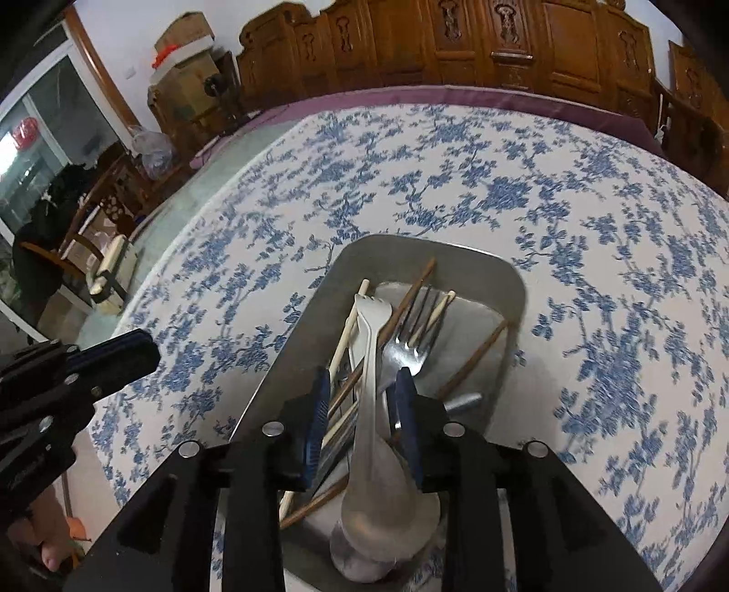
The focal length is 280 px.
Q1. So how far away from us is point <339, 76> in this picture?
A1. 98.6 cm.

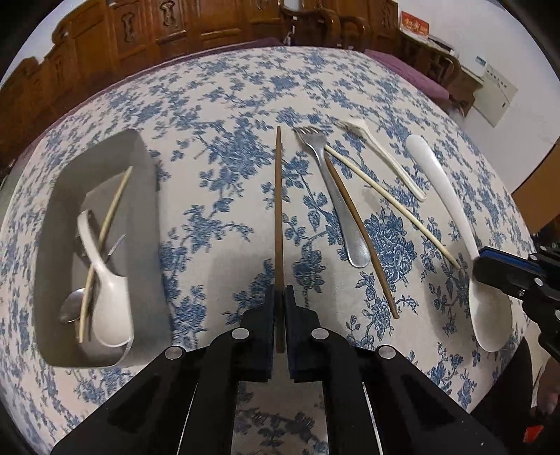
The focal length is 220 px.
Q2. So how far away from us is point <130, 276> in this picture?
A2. 10.0 cm.

